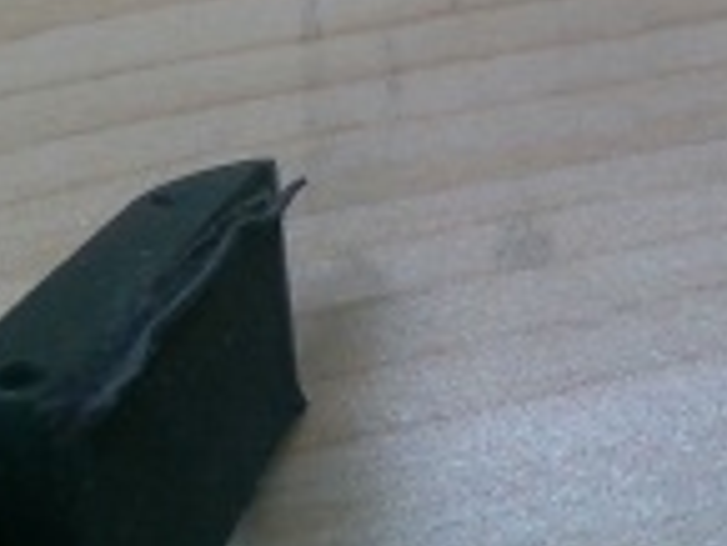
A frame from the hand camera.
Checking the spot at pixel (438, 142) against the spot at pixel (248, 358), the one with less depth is the spot at pixel (248, 358).
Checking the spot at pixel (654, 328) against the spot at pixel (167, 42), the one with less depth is the spot at pixel (654, 328).
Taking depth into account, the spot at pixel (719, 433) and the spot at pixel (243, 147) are 5.9 cm apart.
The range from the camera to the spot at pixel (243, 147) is 12.3 cm.
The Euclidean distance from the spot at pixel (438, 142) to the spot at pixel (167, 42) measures 3.5 cm.
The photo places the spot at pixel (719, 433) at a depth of 10.1 cm.
